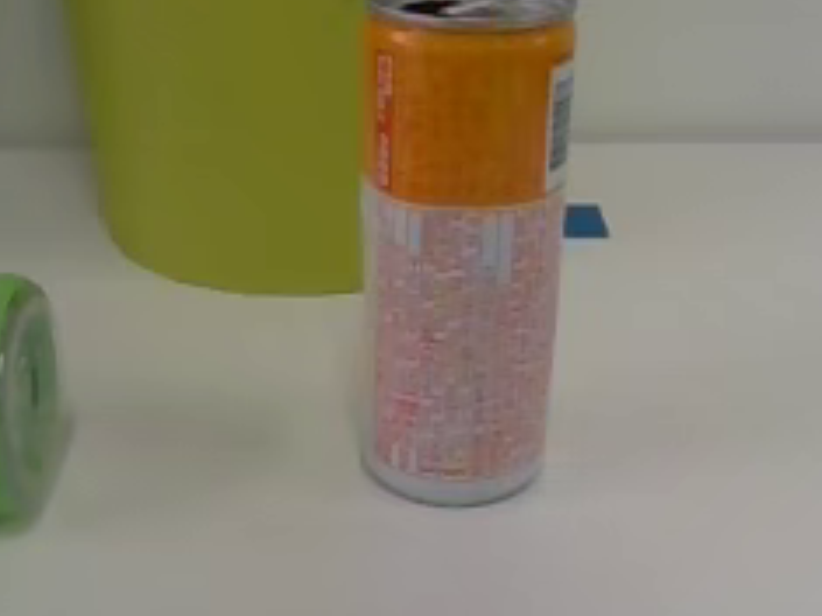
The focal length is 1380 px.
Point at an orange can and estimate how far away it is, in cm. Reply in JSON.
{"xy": [466, 110], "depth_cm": 31.9}
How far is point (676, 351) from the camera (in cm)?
46.4
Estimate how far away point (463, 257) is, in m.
0.338
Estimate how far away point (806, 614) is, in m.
0.339
